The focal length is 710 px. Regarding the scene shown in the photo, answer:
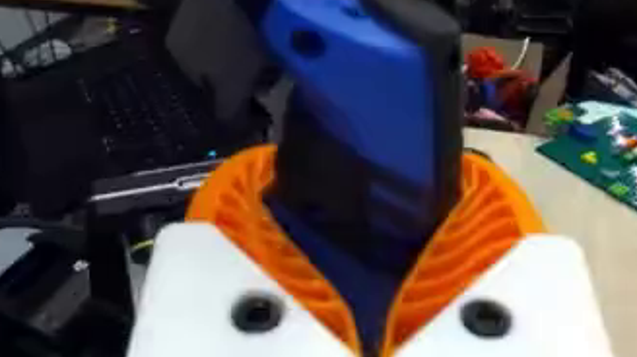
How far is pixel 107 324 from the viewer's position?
14.11 inches

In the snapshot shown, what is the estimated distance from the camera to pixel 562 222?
2.407 feet

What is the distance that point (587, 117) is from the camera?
0.90m

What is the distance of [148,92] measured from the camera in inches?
38.94

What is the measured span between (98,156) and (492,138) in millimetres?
479

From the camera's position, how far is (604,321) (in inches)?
24.33

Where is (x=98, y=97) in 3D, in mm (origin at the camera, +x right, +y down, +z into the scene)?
(-300, -111, 977)

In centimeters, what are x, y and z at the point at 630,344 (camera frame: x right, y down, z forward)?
(26.0, 13.8, 59.4)

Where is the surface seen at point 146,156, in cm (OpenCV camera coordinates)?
(-20.6, -2.8, 86.3)

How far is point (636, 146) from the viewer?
842 mm

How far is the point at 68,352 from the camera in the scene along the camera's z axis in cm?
36.4

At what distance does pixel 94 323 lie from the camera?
363 mm

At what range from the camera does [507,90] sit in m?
1.20
